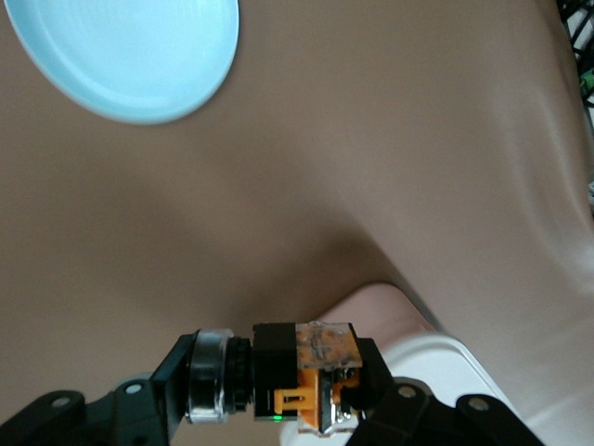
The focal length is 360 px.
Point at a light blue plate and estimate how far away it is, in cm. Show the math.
Position in the image: (136, 60)
Opposite edges: (34, 62), (231, 62)
Apparent size = 231 - 34 = 197 px
Physical size ≈ 16.8 cm
Distance from the camera = focal length · physical size / apparent size = 360 · 16.8 / 197 = 30.7 cm
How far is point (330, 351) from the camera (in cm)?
13.4
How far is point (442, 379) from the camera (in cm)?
38.1
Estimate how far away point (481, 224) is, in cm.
49.3
